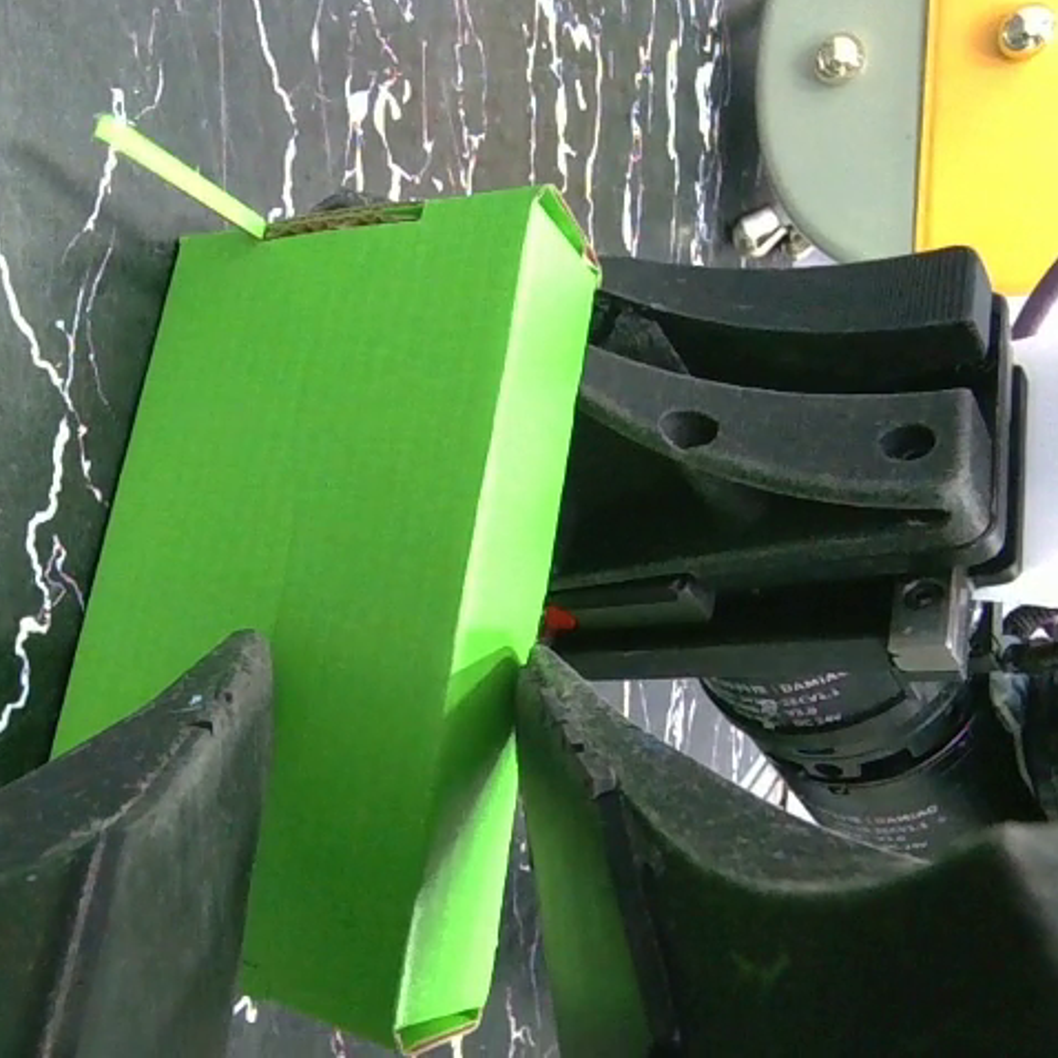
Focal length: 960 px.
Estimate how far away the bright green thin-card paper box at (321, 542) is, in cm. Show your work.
Real size ≈ 12.4 cm
Edge pixels: (253, 995), (371, 211)
Apparent size = √((371 - 253)² + (995 - 211)²) = 793 px
Distance from the camera = focal length · real size / apparent size = 960 · 12.4 / 793 = 15.0 cm
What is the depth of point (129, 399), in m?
0.181
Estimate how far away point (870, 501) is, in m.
0.144
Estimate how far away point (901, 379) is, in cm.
16.7
